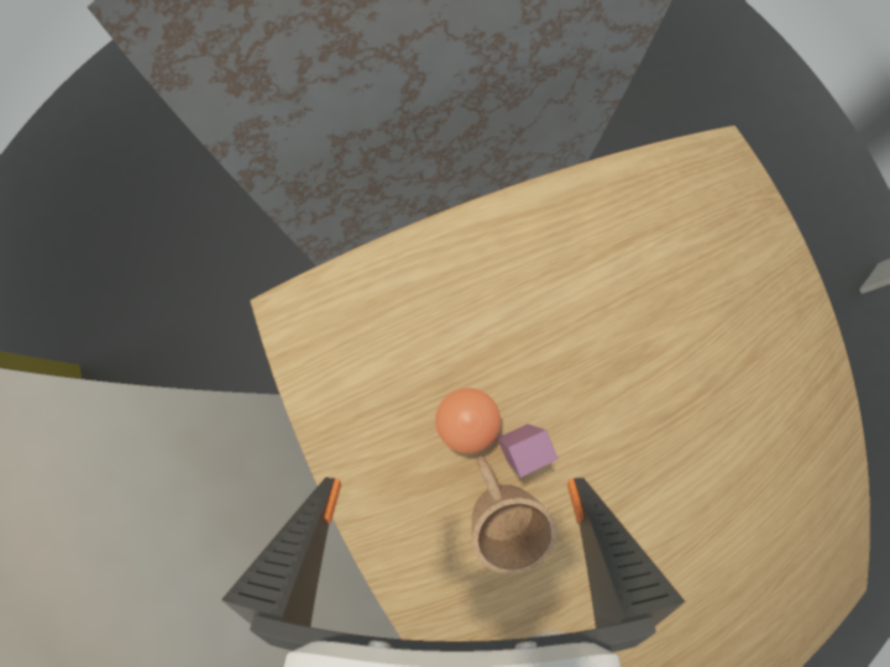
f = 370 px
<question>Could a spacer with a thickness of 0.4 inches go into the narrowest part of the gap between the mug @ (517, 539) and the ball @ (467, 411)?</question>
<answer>no</answer>
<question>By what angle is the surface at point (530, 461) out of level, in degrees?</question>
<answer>0 deg</answer>
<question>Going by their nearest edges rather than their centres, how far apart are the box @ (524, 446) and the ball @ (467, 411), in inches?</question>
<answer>0.3 inches</answer>
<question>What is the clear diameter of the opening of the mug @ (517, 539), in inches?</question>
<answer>2.8 inches</answer>
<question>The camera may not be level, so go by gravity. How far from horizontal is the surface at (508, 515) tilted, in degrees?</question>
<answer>0 deg</answer>
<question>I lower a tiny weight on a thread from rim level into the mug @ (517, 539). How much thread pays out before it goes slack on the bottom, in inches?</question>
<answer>2.9 inches</answer>
